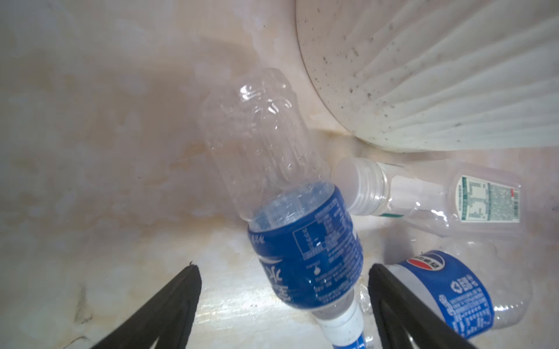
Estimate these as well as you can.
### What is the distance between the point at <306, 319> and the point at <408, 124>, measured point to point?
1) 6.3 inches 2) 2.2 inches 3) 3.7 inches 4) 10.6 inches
1

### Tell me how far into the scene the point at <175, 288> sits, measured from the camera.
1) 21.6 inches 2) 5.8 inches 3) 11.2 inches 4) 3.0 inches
4

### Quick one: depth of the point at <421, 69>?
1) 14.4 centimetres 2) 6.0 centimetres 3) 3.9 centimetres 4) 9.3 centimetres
4

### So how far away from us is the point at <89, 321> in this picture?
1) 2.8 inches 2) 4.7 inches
2

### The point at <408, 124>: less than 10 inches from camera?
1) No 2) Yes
2

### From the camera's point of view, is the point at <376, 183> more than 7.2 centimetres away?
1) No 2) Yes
2

